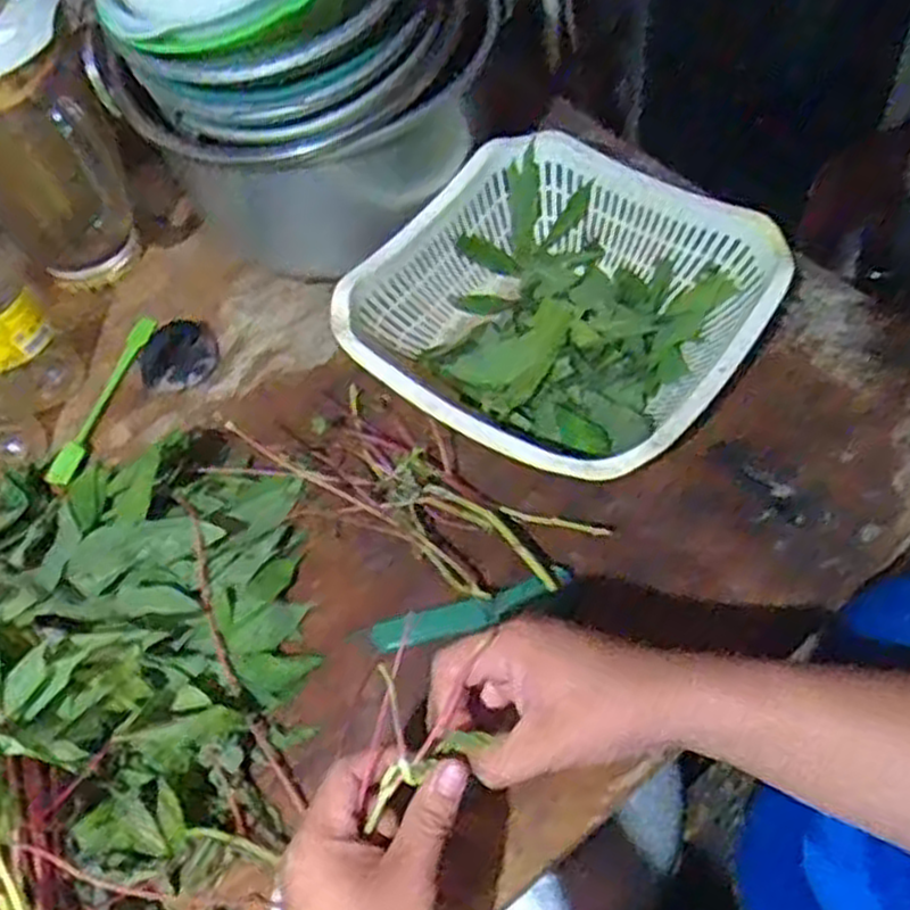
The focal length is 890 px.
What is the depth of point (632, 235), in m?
0.659
